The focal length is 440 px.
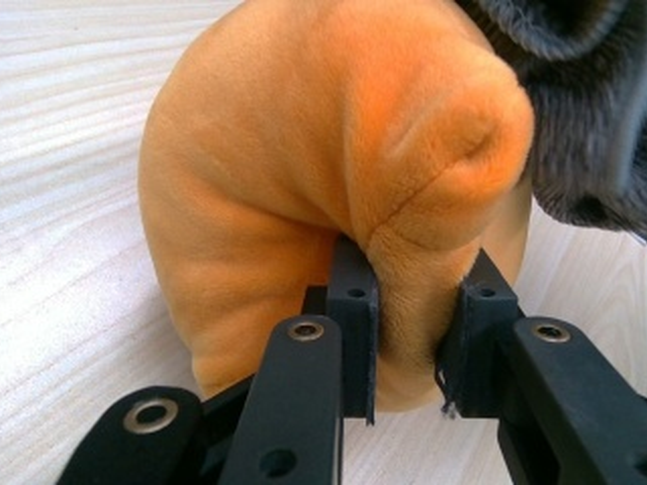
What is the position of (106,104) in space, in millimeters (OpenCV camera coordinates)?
(-99, -64, 210)

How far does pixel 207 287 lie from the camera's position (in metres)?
0.100

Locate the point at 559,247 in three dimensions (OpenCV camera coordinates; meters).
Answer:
(0.158, 0.003, 0.279)

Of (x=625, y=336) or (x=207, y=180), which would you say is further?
(x=625, y=336)

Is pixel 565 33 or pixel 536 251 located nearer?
pixel 565 33

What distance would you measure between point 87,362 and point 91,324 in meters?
0.013

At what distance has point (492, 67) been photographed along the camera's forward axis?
0.064 m

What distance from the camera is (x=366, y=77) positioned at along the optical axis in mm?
71

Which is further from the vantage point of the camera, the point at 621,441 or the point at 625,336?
the point at 625,336

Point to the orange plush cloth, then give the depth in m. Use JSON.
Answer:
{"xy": [340, 164], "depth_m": 0.079}

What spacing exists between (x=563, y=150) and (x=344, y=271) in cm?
8.0

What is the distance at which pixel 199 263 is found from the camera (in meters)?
0.100

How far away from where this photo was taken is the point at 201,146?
0.088m

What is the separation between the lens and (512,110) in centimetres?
6.3

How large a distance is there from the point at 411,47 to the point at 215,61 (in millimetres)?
37

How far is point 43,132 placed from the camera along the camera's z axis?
188mm

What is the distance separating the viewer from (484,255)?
9.1cm

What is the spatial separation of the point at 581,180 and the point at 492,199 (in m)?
0.075
